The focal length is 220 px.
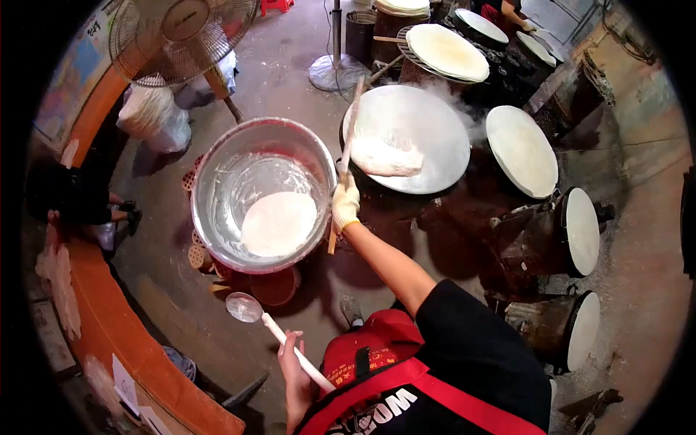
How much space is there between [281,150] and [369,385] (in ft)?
2.661

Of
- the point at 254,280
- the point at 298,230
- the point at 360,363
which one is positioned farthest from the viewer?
the point at 254,280

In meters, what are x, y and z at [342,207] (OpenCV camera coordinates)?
(-0.040, -0.033, 0.476)

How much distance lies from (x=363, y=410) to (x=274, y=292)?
0.895 metres

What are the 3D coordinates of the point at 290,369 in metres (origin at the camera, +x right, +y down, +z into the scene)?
(-0.134, 0.275, 0.338)

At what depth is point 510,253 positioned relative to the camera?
95.4cm

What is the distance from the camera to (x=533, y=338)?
28.04 inches

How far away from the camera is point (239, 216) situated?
75.4 centimetres

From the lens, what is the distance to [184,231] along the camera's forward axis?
1.171 metres

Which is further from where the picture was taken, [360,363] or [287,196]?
[287,196]

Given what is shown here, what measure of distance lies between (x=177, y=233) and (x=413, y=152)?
1600 mm

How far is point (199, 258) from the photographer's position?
2.404ft

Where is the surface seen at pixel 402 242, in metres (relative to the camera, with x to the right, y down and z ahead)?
(0.251, 0.116, 1.367)

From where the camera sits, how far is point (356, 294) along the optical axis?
1.202 meters

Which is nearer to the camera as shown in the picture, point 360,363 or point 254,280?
point 360,363

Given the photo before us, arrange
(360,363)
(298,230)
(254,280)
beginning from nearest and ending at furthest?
(360,363), (298,230), (254,280)

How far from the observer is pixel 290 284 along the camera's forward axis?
1016 mm

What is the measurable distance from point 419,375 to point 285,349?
27.1cm

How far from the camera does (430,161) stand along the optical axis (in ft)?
1.854

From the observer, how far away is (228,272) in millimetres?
804

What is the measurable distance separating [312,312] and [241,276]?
0.479m

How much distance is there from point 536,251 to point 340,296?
1.056 metres
